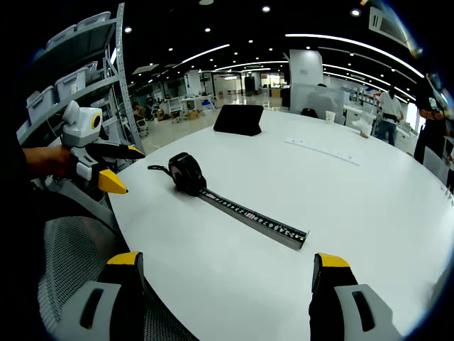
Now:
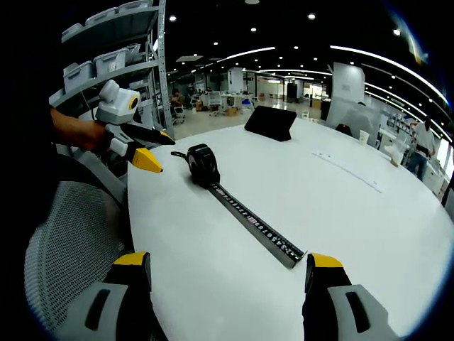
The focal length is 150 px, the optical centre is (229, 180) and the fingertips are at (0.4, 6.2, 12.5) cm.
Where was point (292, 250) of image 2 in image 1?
[295, 234]
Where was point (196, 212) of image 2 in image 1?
[189, 220]
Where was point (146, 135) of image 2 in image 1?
[115, 152]
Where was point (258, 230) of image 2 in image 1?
[259, 223]
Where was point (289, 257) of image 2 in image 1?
[294, 240]
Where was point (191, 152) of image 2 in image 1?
[173, 163]
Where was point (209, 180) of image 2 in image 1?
[197, 186]
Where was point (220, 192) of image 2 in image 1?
[210, 196]
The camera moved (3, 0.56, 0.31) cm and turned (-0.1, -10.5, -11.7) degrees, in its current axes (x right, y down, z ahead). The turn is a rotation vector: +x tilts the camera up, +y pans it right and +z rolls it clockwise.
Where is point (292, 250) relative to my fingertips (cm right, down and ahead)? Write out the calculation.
Match in image 1: (295, 234)
Lens distortion: too large to triangulate
Depth by eye ≈ 18.5 cm
Right of the camera ≈ 9.0 cm
Down from the camera ≈ 10.1 cm
Offset = (right, down, depth) - fingertips = (9.0, 10.1, 18.5) - (0.4, 6.2, 12.5) = (8.6, 3.9, 6.0) cm
Would the fingertips close on that exact spot? no
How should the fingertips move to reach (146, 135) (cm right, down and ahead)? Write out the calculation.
Match in image 1: (115, 152)
Lens distortion: too large to triangulate
Depth by eye ≈ 26.3 cm
Right of the camera ≈ -16.8 cm
Down from the camera ≈ -9.2 cm
Offset = (right, down, depth) - fingertips = (-16.8, -9.2, 26.3) - (0.4, 6.2, 12.5) = (-17.2, -15.4, 13.8) cm
Would the fingertips close on that exact spot? no
